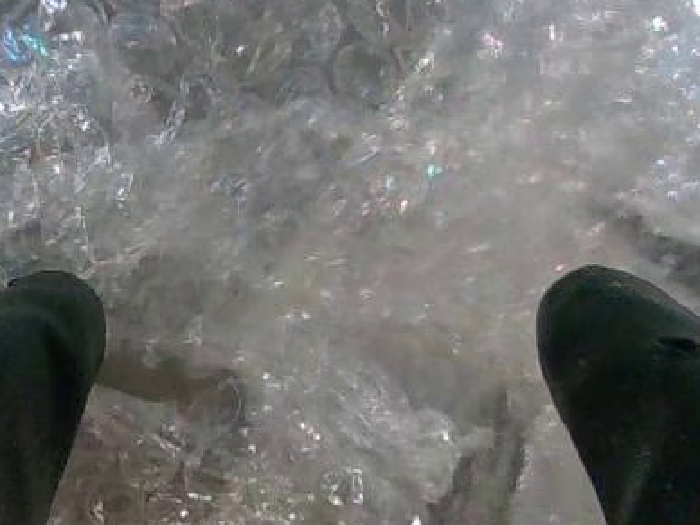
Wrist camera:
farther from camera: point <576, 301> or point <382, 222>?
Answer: Point <382, 222>.
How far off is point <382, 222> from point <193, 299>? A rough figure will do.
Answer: 3 centimeters.
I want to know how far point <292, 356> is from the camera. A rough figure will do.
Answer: 12 centimeters.
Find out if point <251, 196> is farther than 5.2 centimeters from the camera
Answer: Yes.
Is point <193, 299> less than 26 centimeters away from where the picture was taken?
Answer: Yes.
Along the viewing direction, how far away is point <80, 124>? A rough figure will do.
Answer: 10 centimeters.
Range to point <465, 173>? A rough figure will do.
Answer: 13 centimeters.
